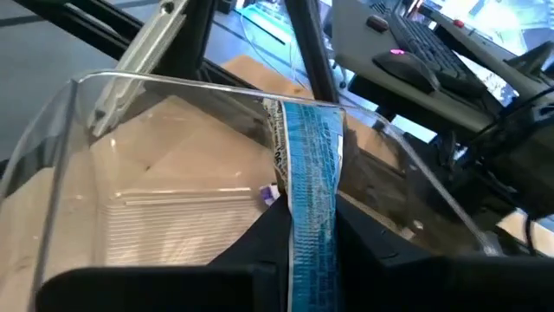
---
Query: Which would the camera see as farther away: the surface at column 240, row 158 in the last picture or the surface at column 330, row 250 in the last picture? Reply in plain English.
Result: That would be the surface at column 240, row 158 in the last picture.
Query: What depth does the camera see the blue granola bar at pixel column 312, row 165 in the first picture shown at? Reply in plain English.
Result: It's 89 mm away.
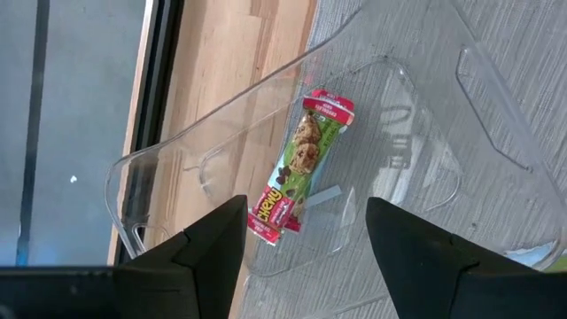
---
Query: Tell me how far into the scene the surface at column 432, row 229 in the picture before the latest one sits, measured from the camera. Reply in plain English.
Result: 308 mm, roughly.
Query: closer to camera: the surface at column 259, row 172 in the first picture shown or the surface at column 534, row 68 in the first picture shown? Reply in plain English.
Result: That's the surface at column 259, row 172 in the first picture shown.
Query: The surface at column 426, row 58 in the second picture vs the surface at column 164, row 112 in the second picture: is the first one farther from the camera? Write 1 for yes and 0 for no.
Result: 0
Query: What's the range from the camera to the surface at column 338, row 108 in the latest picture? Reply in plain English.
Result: 232 mm or so.
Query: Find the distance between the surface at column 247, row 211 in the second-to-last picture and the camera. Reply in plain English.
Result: Looks like 247 mm.
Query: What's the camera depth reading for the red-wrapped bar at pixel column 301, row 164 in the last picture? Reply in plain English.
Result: Approximately 238 mm.
